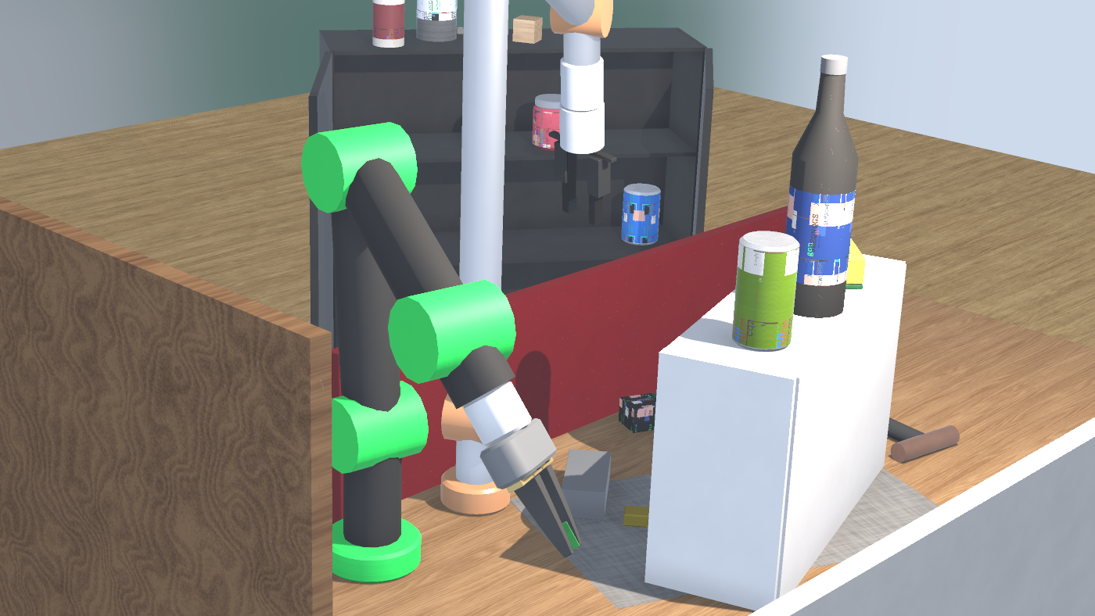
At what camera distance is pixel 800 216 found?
6.741 ft

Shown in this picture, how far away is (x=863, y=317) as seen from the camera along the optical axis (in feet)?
6.966

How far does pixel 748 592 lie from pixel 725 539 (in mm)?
67

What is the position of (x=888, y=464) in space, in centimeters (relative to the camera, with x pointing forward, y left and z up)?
(239.1, -45.8, -21.0)

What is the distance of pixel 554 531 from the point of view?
1.741 metres

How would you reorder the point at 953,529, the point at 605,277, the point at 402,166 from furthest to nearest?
the point at 605,277
the point at 402,166
the point at 953,529

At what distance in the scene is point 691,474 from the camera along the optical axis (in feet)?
6.528

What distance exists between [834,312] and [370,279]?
0.551 m

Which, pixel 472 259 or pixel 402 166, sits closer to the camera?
pixel 402 166

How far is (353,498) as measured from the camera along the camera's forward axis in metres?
2.025

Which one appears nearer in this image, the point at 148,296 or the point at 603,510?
the point at 148,296

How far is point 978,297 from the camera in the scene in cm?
527.6

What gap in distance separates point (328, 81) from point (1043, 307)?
2.788m

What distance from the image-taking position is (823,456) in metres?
2.069

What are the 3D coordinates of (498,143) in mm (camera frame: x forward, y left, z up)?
(2059, 56, 190)

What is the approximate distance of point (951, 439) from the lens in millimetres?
2440

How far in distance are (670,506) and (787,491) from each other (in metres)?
0.139

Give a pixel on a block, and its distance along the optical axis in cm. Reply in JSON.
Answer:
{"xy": [586, 483], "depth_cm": 221.3}
